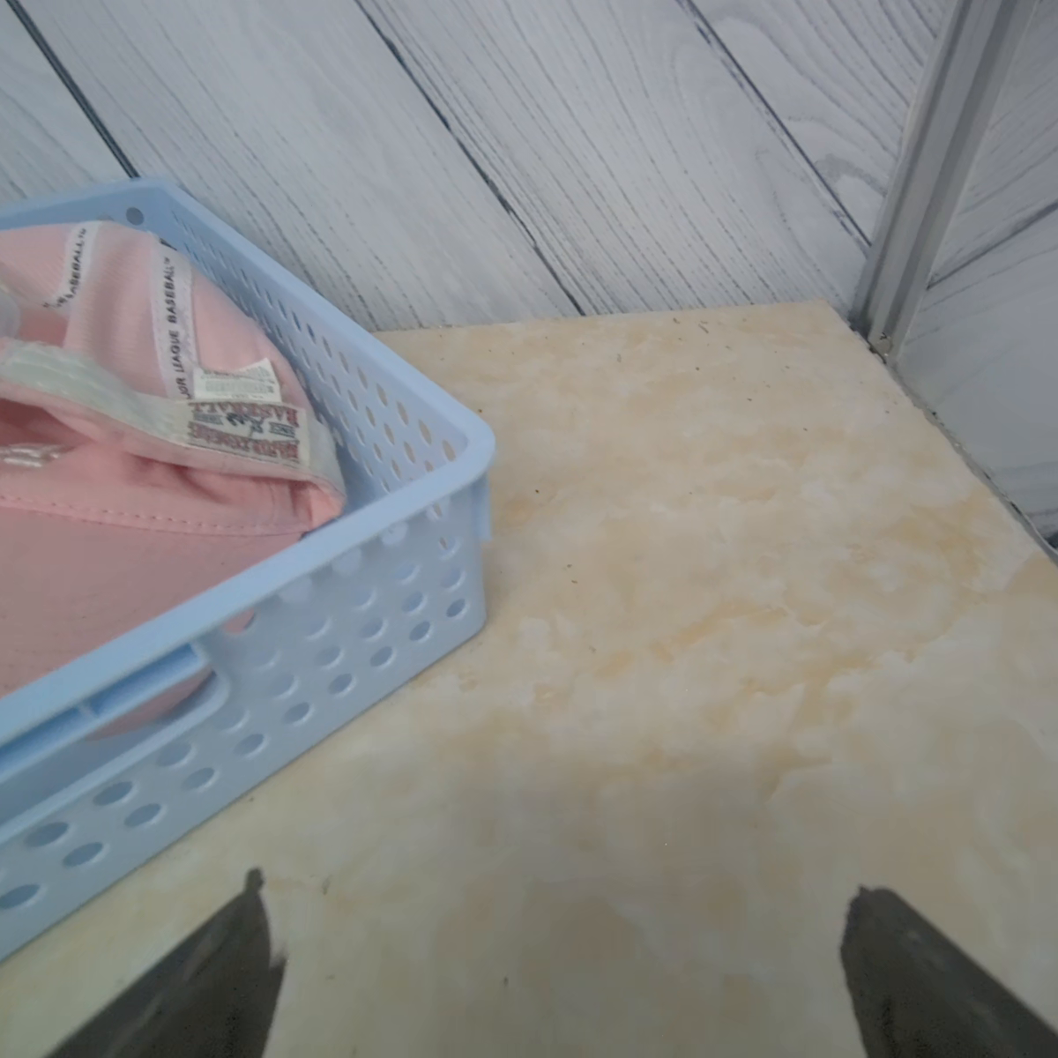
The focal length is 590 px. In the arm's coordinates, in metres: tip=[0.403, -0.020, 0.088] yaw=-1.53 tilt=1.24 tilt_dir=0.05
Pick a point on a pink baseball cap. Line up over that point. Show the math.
Pink baseball cap: pixel (87, 409)
Spot straight below the gripper: (574, 1003)
Offset right in the picture ≈ -0.153 m
Offset up in the picture ≈ 0.129 m
Picture right, in the arm's axes = (cos(yaw), sin(yaw)) = (cos(-1.53), sin(-1.53)) = (0.041, -0.999)
Picture up, in the arm's axes = (-sin(yaw), cos(yaw)) = (0.999, 0.041)
Move = offset right * picture right + offset up * picture up = -0.153 * (0.041, -0.999) + 0.129 * (0.999, 0.041) = (0.123, 0.158) m
New position = tip + move = (0.403, -0.020) + (0.123, 0.158) = (0.526, 0.138) m
Length of the move = sqrt(0.123^2 + 0.158^2) = 0.200 m
Already lined up (within 0.02 m)? 0.200 >= 0.02, so no
